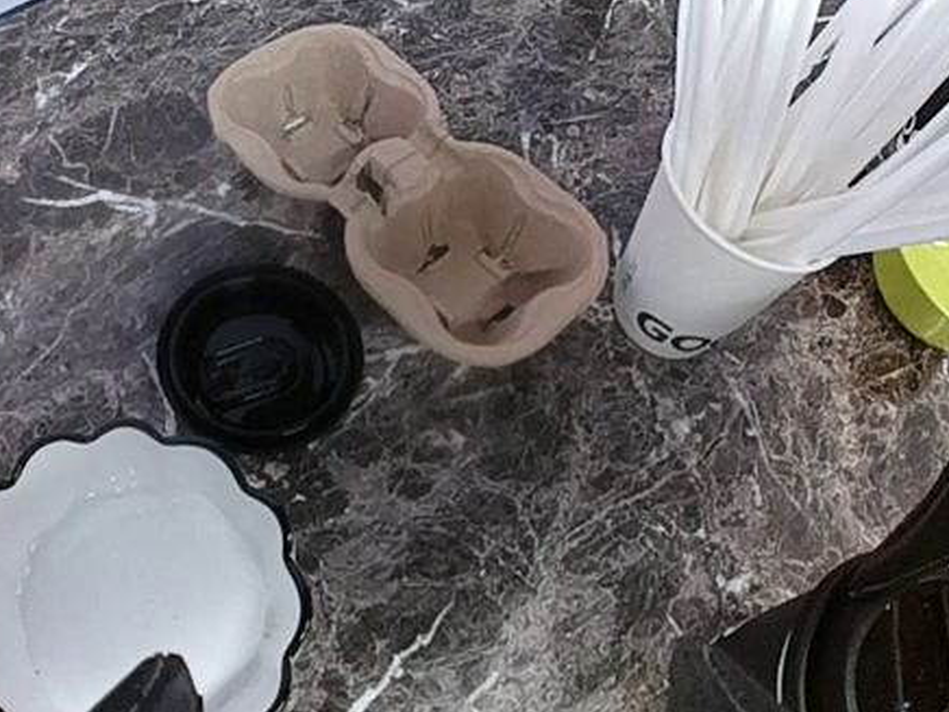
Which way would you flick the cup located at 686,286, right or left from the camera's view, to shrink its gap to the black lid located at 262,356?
left
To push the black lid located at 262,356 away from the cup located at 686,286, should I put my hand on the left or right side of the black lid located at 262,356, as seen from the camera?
right
